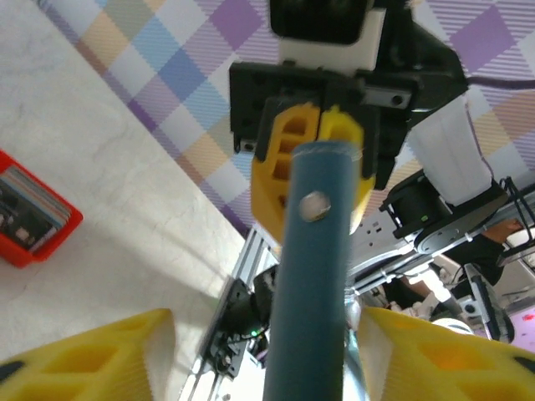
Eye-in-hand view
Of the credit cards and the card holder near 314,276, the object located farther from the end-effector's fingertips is the credit cards.
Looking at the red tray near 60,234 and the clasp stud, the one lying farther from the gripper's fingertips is the red tray.
